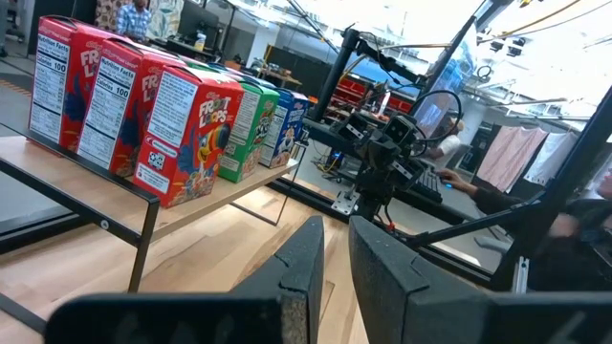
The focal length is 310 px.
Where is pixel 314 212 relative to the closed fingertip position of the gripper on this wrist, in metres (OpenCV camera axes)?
(0.004, 0.077, 0.681)

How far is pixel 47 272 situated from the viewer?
347 millimetres

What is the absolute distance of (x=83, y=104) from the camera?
11.37 inches

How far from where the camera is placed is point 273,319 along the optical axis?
36mm

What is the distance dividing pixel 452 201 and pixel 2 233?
1.267 metres

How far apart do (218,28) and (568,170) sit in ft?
15.464

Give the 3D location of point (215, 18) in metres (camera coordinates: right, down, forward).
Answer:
(-1.323, -2.225, 4.376)

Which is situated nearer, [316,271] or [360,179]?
[316,271]

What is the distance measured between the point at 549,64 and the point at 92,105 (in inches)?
214.16

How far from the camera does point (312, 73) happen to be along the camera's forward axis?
5103 mm

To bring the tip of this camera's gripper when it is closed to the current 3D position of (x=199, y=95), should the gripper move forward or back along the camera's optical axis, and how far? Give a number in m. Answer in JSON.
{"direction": "forward", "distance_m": 0.145}

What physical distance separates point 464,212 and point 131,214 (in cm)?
113.6

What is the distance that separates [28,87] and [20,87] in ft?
0.238

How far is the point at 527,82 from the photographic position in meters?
4.358

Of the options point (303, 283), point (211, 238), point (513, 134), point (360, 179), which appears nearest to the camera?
point (303, 283)

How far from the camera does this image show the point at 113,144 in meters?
0.277

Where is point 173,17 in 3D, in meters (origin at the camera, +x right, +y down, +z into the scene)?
(-1.812, -2.111, 4.118)

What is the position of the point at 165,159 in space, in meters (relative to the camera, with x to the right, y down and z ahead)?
(-0.125, -0.014, 0.269)

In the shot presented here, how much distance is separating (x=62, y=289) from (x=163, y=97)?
0.253m

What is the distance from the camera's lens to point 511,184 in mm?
4913

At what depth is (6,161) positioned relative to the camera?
254 mm

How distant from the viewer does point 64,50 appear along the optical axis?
268 mm

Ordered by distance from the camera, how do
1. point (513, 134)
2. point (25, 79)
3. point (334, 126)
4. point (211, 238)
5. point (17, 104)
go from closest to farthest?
point (211, 238) → point (334, 126) → point (17, 104) → point (25, 79) → point (513, 134)

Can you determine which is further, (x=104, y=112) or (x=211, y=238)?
(x=211, y=238)

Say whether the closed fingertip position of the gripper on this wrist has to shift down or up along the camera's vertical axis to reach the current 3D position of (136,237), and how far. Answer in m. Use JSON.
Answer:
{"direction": "down", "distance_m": 0.029}

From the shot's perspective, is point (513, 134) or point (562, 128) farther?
point (513, 134)

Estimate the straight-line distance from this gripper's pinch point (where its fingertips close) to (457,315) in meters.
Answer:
0.068
